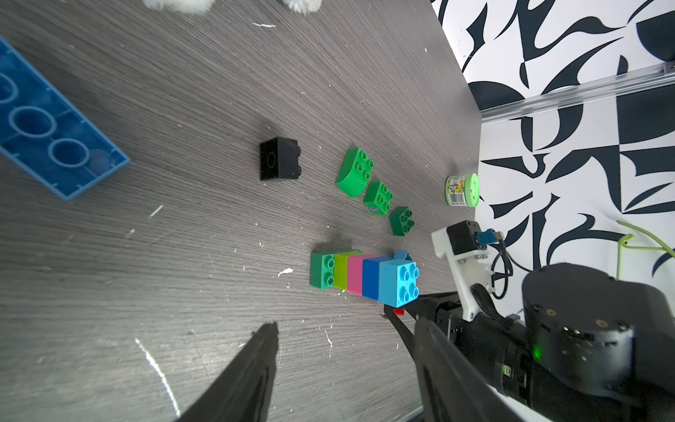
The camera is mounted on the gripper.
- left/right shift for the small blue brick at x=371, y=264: Right by 25 millimeters.
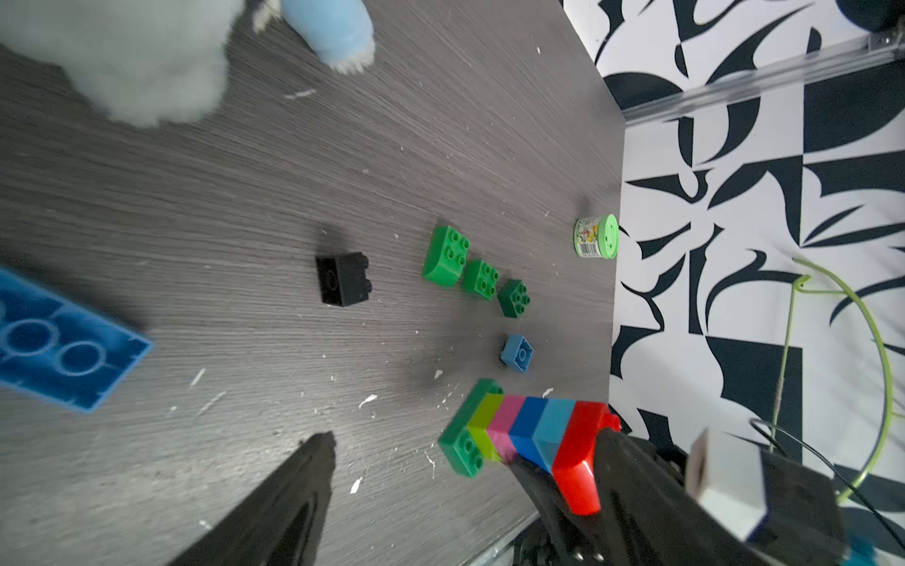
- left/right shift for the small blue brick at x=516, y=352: Right by 65 millimeters.
